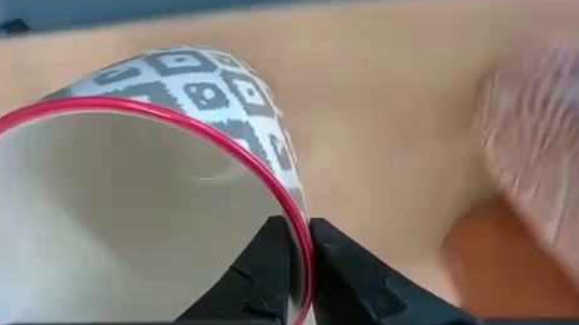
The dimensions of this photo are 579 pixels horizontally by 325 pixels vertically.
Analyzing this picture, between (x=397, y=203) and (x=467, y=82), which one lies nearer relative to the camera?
(x=467, y=82)

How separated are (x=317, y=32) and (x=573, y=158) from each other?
10.8 cm

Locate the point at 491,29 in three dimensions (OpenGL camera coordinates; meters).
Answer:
(0.091, 0.061, -0.189)

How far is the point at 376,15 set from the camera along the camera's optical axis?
0.595ft

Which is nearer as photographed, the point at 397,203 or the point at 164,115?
the point at 164,115

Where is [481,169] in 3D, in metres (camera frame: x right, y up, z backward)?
(0.104, -0.004, -0.225)

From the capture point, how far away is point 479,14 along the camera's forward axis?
0.185 m

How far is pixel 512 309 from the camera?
180 millimetres

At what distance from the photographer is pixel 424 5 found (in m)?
0.182

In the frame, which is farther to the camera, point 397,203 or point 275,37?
point 397,203

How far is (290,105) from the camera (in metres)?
0.197

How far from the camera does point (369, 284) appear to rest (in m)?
0.069

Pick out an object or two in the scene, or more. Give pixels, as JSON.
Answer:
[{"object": "grey-diamond mug", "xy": [120, 186]}]

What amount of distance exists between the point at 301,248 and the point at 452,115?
5.81 inches

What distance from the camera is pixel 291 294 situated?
0.093 metres

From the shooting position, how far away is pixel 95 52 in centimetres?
17.5

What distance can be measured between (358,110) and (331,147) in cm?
2.4
